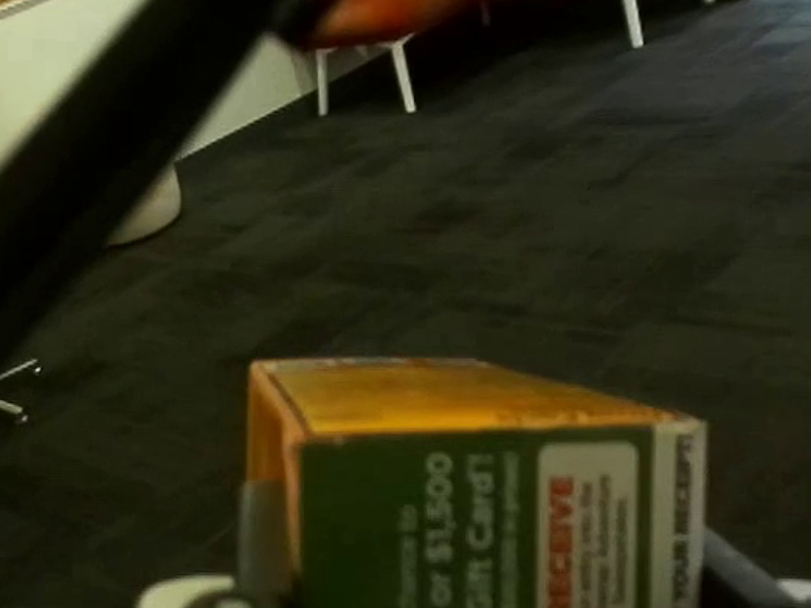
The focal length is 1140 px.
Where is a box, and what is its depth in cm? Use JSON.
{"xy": [496, 492], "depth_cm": 13.4}
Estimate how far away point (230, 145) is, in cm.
547.7
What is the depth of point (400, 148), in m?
4.528
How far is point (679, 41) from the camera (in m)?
4.663
